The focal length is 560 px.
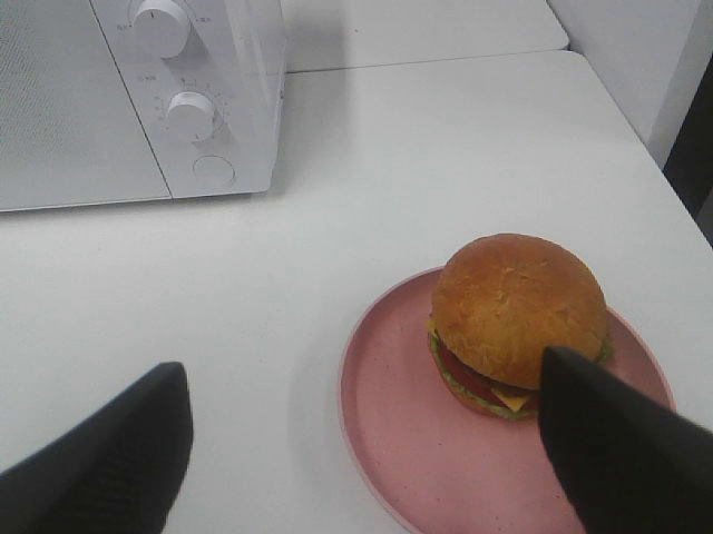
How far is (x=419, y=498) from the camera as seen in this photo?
33.1cm

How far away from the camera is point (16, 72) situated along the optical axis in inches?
16.65

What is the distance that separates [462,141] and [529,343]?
300 mm

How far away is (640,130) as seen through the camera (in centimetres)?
53.9

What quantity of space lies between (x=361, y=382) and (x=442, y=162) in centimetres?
25.5

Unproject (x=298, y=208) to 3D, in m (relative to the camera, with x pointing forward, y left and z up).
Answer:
(0.514, 0.054, 0.036)

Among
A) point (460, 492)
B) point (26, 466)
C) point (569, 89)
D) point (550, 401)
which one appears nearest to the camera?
point (26, 466)

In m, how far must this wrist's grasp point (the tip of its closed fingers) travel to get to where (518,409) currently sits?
0.254

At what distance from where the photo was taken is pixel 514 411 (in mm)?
345

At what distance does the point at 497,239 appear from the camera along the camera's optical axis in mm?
366

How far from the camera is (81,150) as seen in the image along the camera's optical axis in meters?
0.477

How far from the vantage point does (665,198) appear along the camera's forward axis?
0.502m

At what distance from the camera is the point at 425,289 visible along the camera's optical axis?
42.2cm

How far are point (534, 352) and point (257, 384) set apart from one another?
0.618 ft

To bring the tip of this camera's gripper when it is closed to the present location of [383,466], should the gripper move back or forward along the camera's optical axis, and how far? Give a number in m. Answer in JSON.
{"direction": "forward", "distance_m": 0.228}

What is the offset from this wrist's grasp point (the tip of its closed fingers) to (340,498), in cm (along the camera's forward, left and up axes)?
(22.0, 1.5, -11.2)

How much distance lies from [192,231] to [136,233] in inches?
1.95

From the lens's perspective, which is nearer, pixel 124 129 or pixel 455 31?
pixel 124 129

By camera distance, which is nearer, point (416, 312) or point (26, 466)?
point (26, 466)

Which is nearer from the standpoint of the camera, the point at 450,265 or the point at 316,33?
the point at 450,265

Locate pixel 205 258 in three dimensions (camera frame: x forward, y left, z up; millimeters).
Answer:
(475, 129, -9)

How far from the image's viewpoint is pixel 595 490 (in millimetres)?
100

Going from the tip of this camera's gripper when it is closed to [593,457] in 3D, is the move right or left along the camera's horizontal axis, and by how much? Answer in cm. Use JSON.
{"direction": "right", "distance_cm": 3.7}

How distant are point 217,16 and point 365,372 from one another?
27.2 centimetres

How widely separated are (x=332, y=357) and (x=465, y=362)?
103 mm

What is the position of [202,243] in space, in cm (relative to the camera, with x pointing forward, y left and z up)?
(48.8, 13.5, 0.4)

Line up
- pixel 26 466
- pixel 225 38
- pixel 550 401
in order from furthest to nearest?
pixel 225 38 > pixel 550 401 > pixel 26 466
